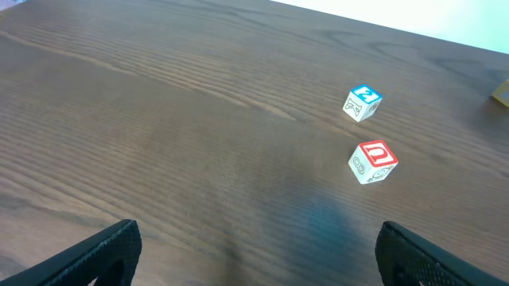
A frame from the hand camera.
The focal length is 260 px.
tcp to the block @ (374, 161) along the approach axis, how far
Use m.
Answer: 0.142 metres in the pointing direction.
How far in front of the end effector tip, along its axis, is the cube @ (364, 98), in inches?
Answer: I'd say 9.0 inches.
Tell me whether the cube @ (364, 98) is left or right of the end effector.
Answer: Right, judging by the image.
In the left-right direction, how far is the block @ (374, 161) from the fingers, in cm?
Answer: Looks like 11.3 centimetres right.
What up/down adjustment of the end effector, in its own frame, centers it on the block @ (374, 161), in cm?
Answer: The gripper should go 5.1 centimetres down.
